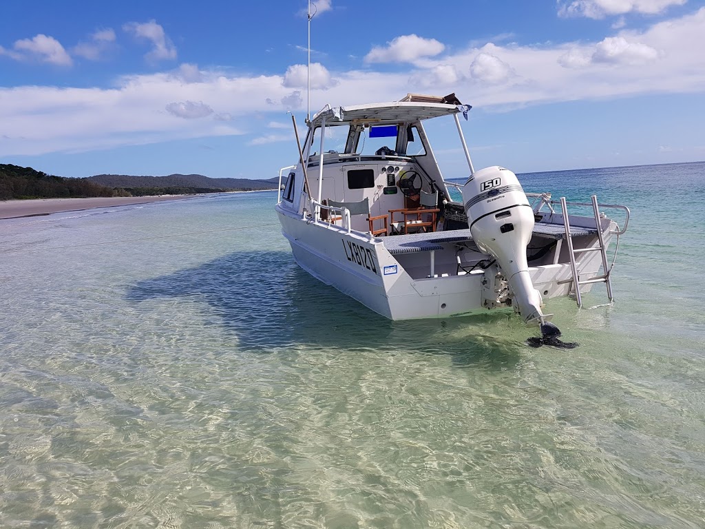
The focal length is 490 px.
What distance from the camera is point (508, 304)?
607cm

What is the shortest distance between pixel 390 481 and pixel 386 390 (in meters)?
1.45

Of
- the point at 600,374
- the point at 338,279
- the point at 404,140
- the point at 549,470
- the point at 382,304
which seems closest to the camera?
the point at 549,470

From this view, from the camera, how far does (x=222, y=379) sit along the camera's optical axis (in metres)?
5.25

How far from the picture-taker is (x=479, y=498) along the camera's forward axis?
10.4 feet

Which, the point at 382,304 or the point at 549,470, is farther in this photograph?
the point at 382,304

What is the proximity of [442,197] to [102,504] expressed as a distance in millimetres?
8231

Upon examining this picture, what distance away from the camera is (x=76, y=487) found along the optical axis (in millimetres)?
3469

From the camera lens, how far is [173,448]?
3.92 meters

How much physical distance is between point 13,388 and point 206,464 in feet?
9.65

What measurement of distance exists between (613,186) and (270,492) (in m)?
56.4

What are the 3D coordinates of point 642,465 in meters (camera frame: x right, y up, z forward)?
(2.01, -1.39, 3.42)

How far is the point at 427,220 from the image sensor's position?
10.3 m

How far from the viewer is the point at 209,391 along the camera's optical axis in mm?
4961

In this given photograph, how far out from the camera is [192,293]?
9.45m

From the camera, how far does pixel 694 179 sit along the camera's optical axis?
51.5m

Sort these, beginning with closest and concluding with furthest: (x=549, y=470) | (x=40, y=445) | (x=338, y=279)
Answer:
(x=549, y=470) → (x=40, y=445) → (x=338, y=279)

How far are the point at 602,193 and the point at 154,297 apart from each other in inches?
1580

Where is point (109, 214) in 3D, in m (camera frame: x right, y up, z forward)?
(-18.09, 3.72, 36.75)

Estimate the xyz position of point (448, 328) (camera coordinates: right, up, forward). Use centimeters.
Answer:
(128, -85, 655)

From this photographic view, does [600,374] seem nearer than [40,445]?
No

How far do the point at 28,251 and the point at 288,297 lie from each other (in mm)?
12457

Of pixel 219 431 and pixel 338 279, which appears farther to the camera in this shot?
pixel 338 279
